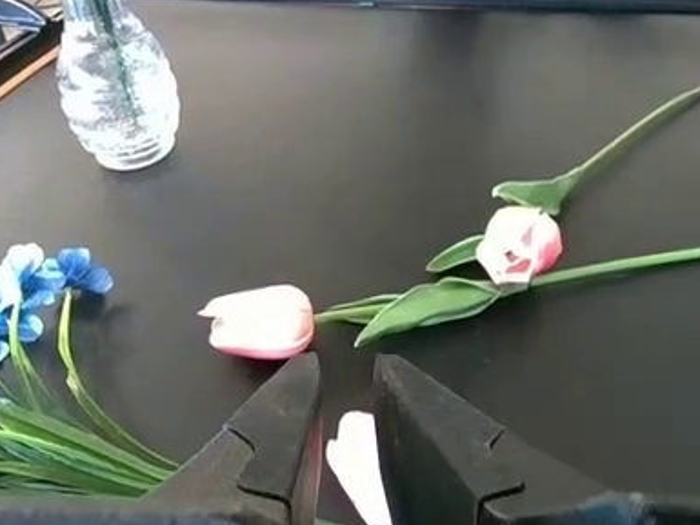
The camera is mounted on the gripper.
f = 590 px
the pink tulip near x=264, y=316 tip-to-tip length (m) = 0.045
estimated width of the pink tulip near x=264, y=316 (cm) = 3.0
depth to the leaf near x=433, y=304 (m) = 0.262
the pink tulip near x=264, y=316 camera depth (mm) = 252
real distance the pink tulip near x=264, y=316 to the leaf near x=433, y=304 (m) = 0.075
